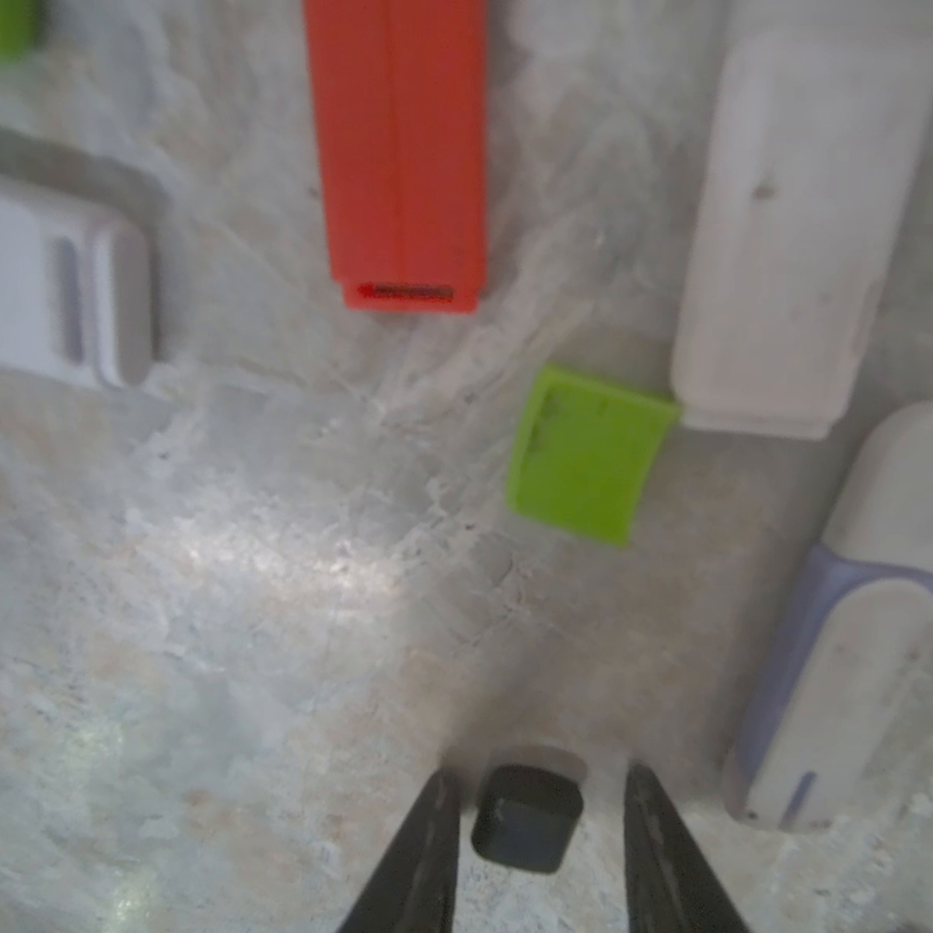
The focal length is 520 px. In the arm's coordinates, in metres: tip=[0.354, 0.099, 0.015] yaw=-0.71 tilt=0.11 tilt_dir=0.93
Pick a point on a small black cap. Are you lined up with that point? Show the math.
Small black cap: at (525, 822)
Going straight down, the gripper lands at: (544, 793)
Offset right in the picture ≈ -0.003 m
Offset up in the picture ≈ -0.001 m
Picture right, in the arm's axes = (cos(yaw), sin(yaw)) = (cos(-0.71), sin(-0.71)) = (0.758, -0.652)
Picture up, in the arm's axes = (-sin(yaw), cos(yaw)) = (0.652, 0.758)
Move = offset right · picture right + offset up · picture up = -0.003 · (0.758, -0.652) + (-0.001) · (0.652, 0.758) = (-0.003, 0.001) m
Goal = tip + move = (0.354, 0.099) + (-0.003, 0.001) = (0.351, 0.100) m
Length of the move = √((-0.003)² + 0.001²) = 0.003 m
Lined up (within 0.02 m)? 0.003 < 0.02, so yes
